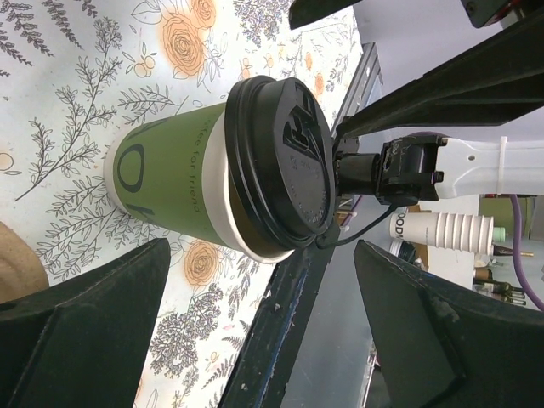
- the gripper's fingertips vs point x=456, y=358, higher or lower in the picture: higher
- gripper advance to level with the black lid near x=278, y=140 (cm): 2.5
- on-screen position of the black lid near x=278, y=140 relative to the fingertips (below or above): above
